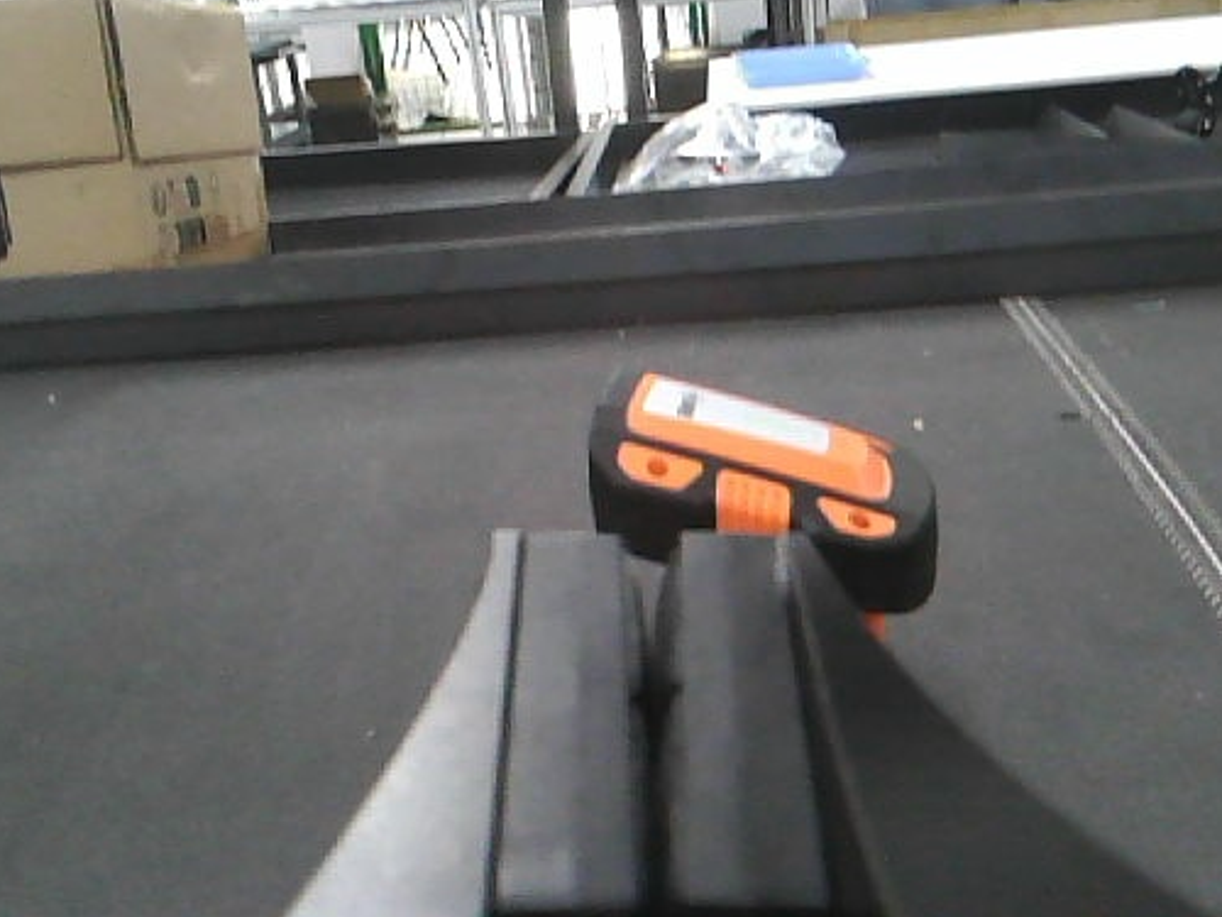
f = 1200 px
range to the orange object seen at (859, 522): 33.1 cm.
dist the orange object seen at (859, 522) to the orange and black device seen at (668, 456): 5.5 cm.
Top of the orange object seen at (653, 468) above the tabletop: 18.5 cm.
